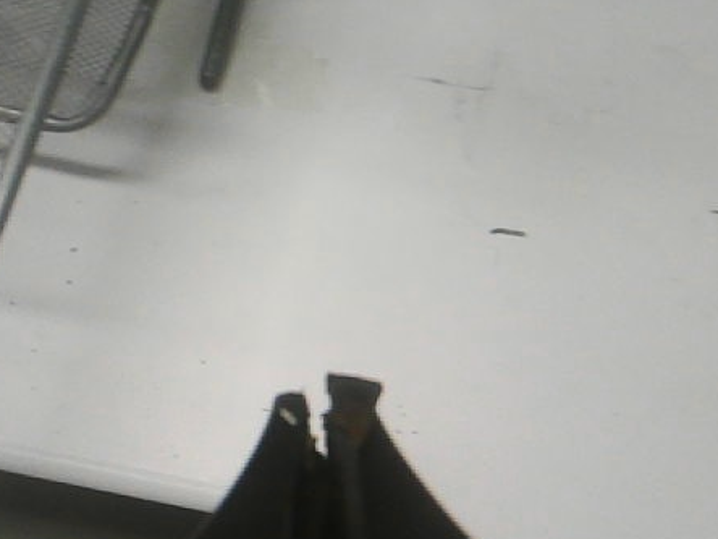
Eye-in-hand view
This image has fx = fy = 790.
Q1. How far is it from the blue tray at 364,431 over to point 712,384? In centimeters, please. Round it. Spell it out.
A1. not in the image

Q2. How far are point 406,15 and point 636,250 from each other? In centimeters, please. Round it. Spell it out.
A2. sixteen centimetres

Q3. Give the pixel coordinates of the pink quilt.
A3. no pink quilt in view

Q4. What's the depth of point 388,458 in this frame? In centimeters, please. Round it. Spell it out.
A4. nine centimetres

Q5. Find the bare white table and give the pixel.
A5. 574,188

